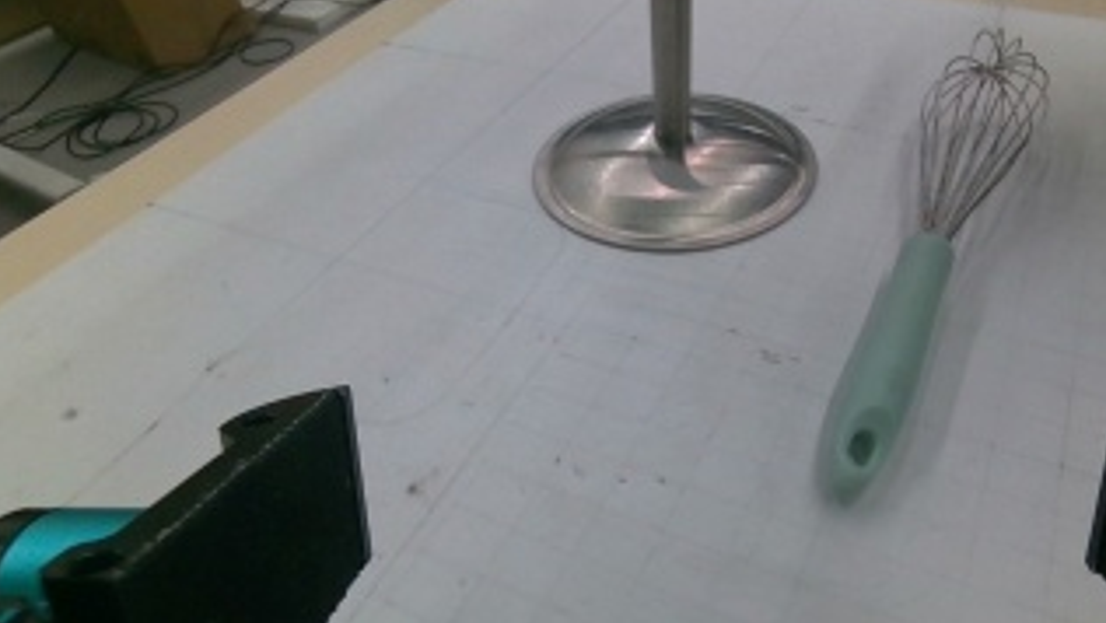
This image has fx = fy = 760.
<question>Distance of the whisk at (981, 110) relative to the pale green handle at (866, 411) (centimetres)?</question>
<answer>Around 26.9cm</answer>
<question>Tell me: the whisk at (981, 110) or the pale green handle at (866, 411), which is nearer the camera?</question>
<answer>The pale green handle</answer>
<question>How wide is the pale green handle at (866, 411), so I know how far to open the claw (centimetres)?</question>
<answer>Around 2.7cm</answer>
